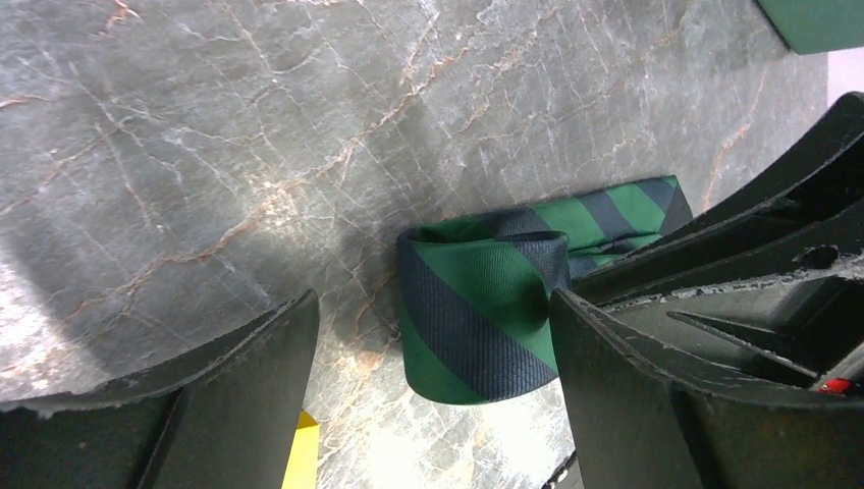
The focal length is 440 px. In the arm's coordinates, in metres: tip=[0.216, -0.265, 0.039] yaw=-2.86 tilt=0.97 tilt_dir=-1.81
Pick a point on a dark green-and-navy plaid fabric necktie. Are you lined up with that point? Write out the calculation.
Dark green-and-navy plaid fabric necktie: pixel (484, 264)
Spot straight below the gripper: (433, 300)
Offset right in the image ≈ 0.007 m
Offset up in the image ≈ 0.014 m
Image right, in the arm's axes = (cos(yaw), sin(yaw)) = (cos(-2.86), sin(-2.86)) = (-0.961, -0.278)
Image up, in the arm's axes = (-sin(yaw), cos(yaw)) = (0.278, -0.961)
Move = offset right * image right + offset up * image up = 0.007 * (-0.961, -0.278) + 0.014 * (0.278, -0.961) = (-0.003, -0.015) m
Target = tip + move = (0.216, -0.265) + (-0.003, -0.015) = (0.213, -0.280) m
Length of the move = sqrt((-0.003)^2 + (-0.015)^2) = 0.015 m
Lined up (within 0.02 m)? 0.015 < 0.02, so yes
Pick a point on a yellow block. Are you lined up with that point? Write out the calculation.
Yellow block: pixel (304, 464)
Spot straight below the gripper: (433, 300)
Offset right in the image ≈ -0.040 m
Offset up in the image ≈ -0.054 m
Image right, in the arm's axes = (cos(yaw), sin(yaw)) = (cos(-2.86), sin(-2.86)) = (-0.961, -0.278)
Image up, in the arm's axes = (-sin(yaw), cos(yaw)) = (0.278, -0.961)
Move = offset right * image right + offset up * image up = -0.040 * (-0.961, -0.278) + (-0.054) * (0.278, -0.961) = (0.023, 0.063) m
Target = tip + move = (0.216, -0.265) + (0.023, 0.063) = (0.239, -0.202) m
Length of the move = sqrt(0.023^2 + 0.063^2) = 0.067 m
Lined up (within 0.02 m)? 0.067 >= 0.02, so no
